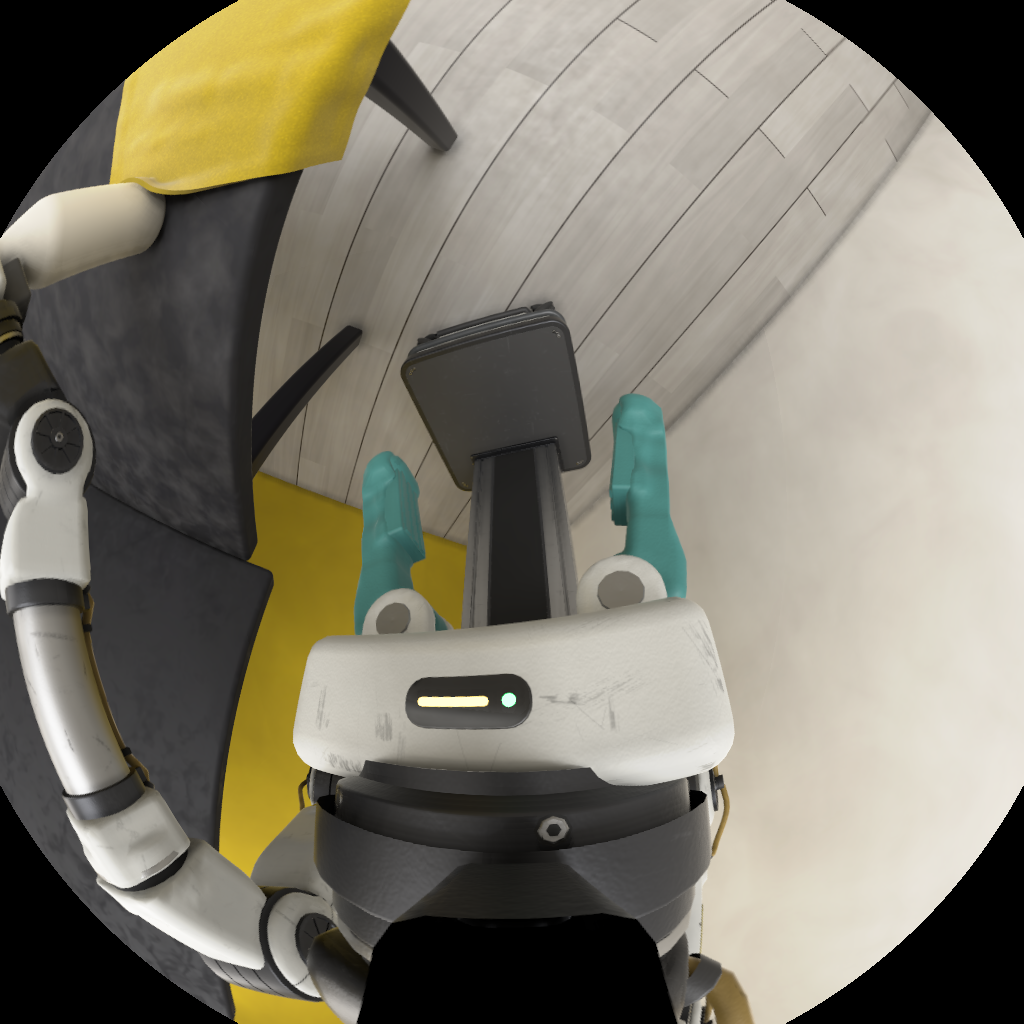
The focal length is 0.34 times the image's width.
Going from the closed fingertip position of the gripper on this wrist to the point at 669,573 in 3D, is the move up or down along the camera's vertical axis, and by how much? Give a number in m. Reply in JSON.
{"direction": "down", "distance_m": 0.036}

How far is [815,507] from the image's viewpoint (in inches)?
23.34

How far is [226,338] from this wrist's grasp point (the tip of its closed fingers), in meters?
0.289

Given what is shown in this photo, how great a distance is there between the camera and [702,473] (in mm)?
957

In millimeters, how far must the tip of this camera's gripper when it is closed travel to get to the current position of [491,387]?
718

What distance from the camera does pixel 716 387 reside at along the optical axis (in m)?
0.982

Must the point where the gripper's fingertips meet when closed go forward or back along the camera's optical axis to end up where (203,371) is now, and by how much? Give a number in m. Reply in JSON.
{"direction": "forward", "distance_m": 0.101}

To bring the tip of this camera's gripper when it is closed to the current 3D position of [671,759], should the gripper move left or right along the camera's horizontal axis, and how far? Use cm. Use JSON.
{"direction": "right", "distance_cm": 2.1}

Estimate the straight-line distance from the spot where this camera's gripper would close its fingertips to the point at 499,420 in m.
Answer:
0.762

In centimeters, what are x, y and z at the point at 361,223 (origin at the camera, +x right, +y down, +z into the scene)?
(-39.5, -75.6, 63.6)

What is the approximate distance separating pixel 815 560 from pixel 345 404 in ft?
4.636

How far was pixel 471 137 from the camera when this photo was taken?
1.596 ft

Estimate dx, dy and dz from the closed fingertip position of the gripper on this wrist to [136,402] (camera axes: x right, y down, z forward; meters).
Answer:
(-0.441, -0.105, 0.104)

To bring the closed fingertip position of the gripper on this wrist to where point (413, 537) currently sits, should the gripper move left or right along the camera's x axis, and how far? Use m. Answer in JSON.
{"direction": "left", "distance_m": 0.028}

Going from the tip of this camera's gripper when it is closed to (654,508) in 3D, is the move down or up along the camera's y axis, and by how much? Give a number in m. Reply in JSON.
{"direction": "down", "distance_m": 0.023}

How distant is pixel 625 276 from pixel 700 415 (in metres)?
0.519

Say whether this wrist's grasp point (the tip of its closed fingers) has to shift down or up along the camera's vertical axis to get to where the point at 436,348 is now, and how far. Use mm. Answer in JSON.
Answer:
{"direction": "up", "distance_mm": 346}

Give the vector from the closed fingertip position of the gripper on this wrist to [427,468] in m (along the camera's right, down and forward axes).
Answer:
(-0.317, -0.140, 1.165)

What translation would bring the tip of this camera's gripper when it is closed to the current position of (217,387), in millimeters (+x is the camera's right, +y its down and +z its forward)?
(-282, -96, 117)

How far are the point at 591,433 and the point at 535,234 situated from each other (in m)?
0.684
